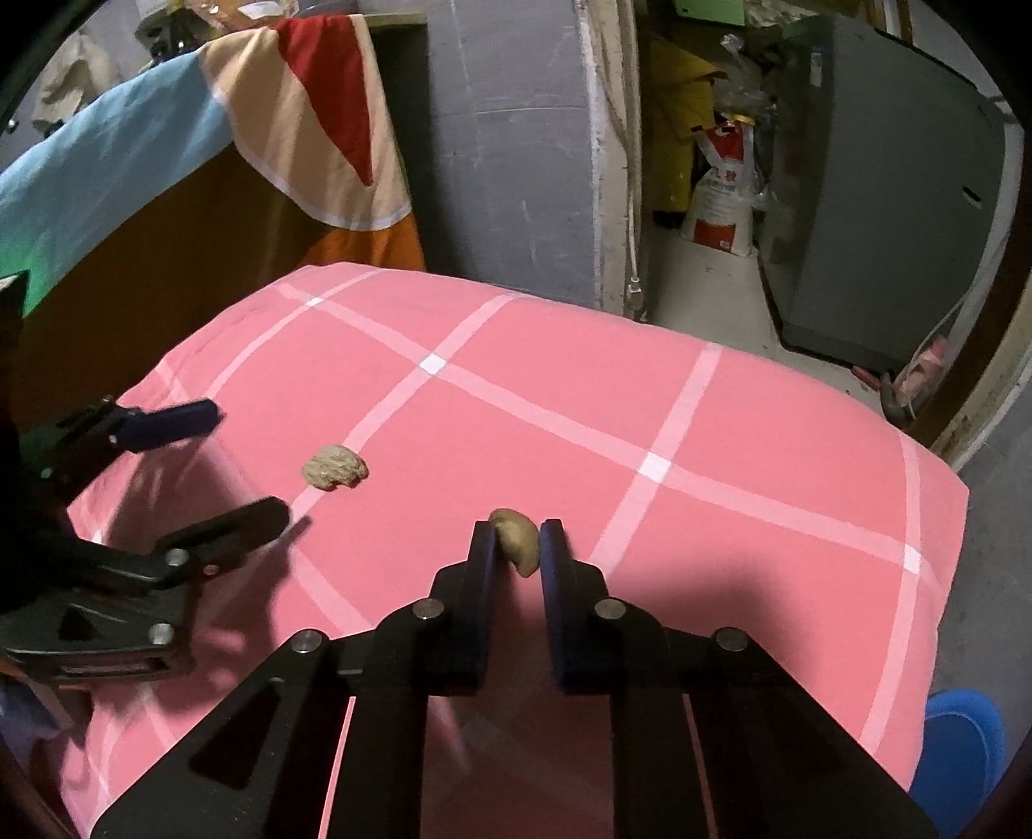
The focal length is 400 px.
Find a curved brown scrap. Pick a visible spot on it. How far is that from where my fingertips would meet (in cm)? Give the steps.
Where the fingertips would meet: pixel (515, 539), depth ≈ 12.9 cm
Curved brown scrap: pixel (516, 539), depth ≈ 11.7 cm
Ahead = object depth - fingertip depth = 11.7 - 12.9 = -1.2 cm
Right of the fingertips ≈ 0.0 cm
Down from the fingertips ≈ -0.4 cm
Total distance = √(ahead² + right² + down²) = √((-1.2)² + 0.0² + (-0.4)²) = 1.3 cm
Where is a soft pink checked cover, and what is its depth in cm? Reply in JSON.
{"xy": [709, 504], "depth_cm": 11.9}
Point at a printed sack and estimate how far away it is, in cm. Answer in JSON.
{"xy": [722, 200], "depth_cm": 101.3}
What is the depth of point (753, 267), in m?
1.065
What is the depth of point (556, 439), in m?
0.145
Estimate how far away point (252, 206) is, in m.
0.258
